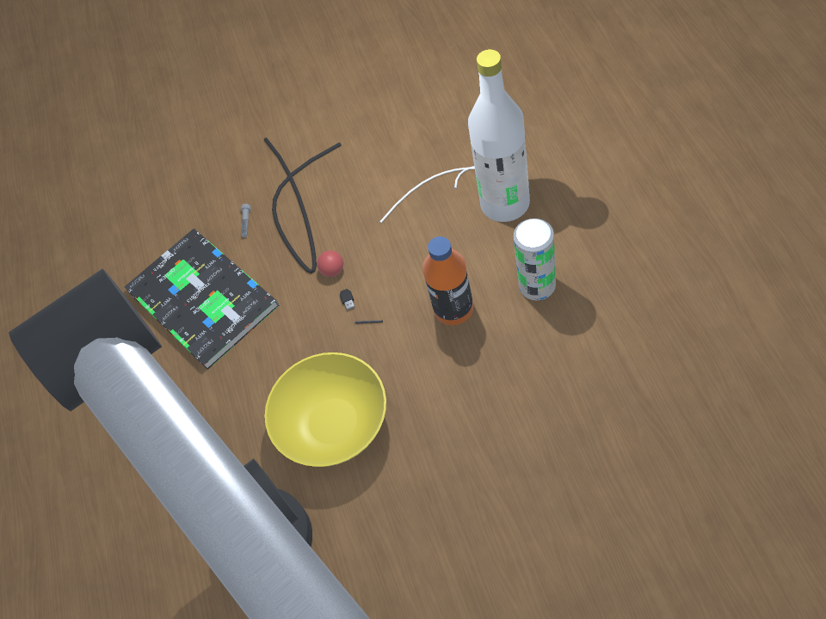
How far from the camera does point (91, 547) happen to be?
1.240m

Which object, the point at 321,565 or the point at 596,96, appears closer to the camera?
the point at 321,565

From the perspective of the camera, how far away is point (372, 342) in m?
1.333

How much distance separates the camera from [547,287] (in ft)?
4.262

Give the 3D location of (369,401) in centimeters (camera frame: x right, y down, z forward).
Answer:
(-6.0, 12.7, 127.0)

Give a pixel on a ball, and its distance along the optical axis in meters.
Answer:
[329,263], 1.370 meters

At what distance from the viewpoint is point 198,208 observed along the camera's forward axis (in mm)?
1510

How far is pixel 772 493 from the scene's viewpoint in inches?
44.80

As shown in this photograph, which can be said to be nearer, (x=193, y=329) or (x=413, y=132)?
(x=193, y=329)

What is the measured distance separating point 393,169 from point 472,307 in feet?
0.972

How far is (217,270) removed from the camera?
142.1 cm

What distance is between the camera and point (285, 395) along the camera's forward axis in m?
1.279

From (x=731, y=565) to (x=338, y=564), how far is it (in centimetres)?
48.0

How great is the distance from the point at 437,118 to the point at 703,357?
590 millimetres

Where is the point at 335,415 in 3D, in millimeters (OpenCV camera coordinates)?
(-107, 147, 1279)

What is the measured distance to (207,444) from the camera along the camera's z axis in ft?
2.576

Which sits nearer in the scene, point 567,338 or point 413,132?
point 567,338

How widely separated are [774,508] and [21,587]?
0.973m
